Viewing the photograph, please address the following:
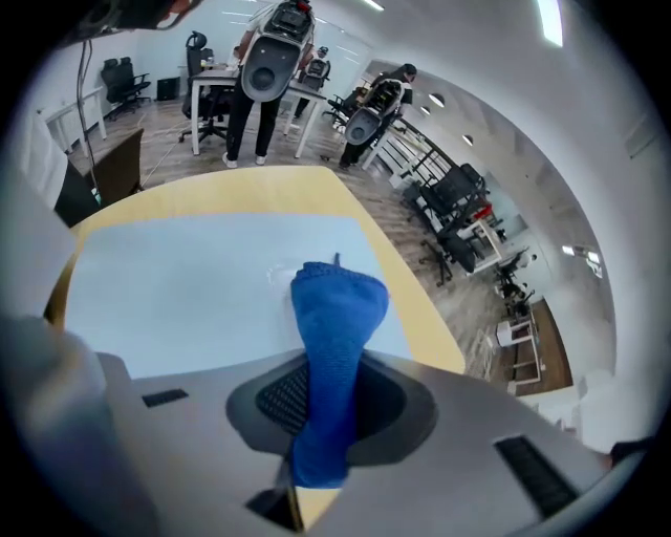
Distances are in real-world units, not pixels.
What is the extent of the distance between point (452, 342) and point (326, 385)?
1.081 feet

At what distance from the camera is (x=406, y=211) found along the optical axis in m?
2.314

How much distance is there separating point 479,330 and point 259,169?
3164 millimetres

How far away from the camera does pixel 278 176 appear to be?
0.925ft

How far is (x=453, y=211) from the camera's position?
2041mm

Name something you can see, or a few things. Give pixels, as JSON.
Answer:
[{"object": "sheet", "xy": [199, 288]}, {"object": "cloth", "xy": [339, 305]}]

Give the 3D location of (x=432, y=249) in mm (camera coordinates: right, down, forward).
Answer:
(1259, -277, 1936)

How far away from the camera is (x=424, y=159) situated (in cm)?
234.0

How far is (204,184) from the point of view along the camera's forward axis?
0.202 metres

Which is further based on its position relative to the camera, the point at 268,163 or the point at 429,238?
the point at 429,238

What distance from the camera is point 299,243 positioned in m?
0.156

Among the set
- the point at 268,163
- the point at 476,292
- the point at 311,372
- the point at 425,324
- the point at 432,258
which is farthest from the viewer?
the point at 476,292

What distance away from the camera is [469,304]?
81.33 inches

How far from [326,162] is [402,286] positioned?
2.300 metres

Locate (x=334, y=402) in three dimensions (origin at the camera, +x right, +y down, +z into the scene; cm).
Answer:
(-0.2, 7.8, 7.6)

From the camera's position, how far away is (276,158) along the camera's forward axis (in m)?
1.534

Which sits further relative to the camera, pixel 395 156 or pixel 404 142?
pixel 395 156

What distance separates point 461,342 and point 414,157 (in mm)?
3009
